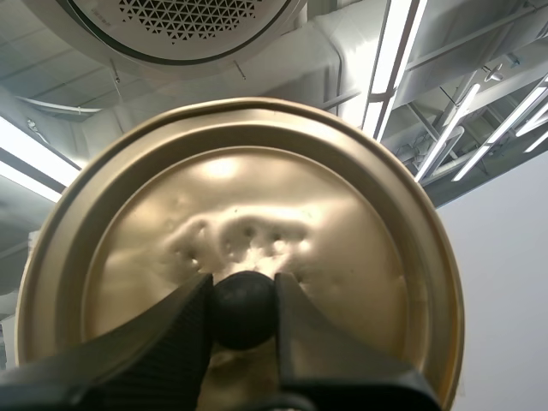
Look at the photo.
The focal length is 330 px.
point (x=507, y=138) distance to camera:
360 cm
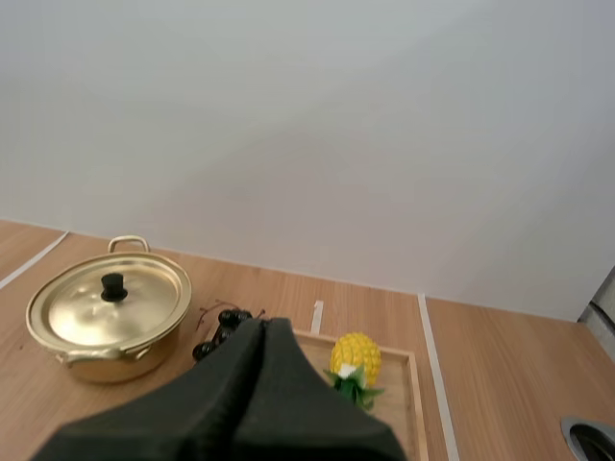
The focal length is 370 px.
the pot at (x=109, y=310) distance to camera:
40 cm
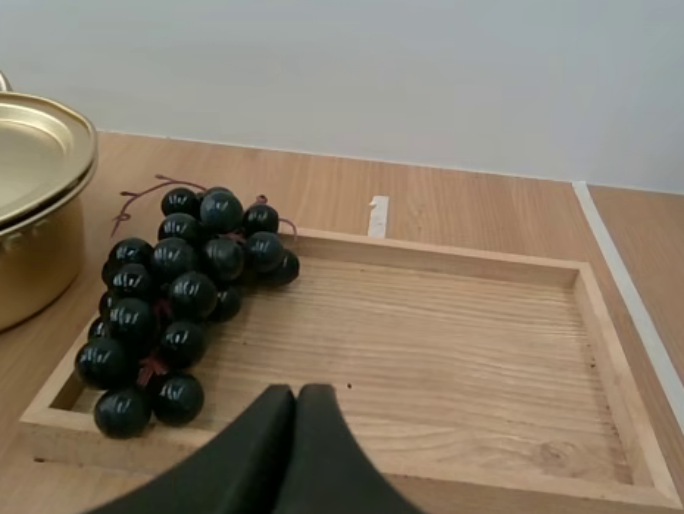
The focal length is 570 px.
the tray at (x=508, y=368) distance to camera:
28 cm
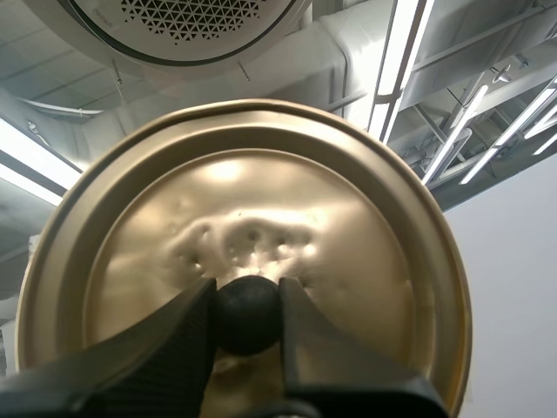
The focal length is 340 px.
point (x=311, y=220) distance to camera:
14 cm
